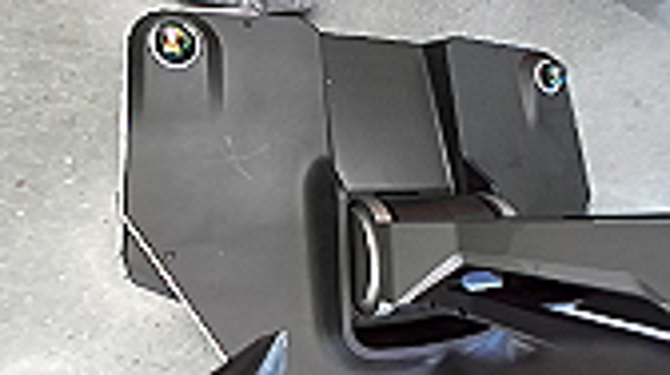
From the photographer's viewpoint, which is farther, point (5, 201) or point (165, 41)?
point (5, 201)

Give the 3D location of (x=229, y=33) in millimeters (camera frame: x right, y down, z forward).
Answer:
(-127, -185, 434)

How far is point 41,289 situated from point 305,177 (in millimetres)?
535

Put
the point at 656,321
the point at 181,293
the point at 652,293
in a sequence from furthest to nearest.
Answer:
1. the point at 181,293
2. the point at 656,321
3. the point at 652,293

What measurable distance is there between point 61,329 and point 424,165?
0.67 meters

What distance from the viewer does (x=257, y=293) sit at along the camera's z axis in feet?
1.26

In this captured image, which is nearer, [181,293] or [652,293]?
[652,293]

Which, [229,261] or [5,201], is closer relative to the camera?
[229,261]

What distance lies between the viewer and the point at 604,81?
104.2 centimetres

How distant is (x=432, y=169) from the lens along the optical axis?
20.38 inches

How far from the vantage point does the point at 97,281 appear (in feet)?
2.10

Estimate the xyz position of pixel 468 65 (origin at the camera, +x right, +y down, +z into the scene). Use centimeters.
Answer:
(20.0, -18.2, 54.1)

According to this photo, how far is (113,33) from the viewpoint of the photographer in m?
0.65

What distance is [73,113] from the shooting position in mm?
633

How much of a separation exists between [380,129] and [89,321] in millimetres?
599

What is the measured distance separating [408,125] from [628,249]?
0.37 m

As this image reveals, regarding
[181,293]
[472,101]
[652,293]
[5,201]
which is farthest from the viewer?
[5,201]

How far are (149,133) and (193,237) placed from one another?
0.12 metres

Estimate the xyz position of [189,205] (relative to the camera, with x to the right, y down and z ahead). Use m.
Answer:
(-0.156, 0.019, 0.388)

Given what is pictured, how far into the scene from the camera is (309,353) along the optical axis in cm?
38.4

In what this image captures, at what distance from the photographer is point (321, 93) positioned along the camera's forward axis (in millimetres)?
454

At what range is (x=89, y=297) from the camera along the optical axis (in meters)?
0.64

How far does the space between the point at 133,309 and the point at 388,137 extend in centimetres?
54.6
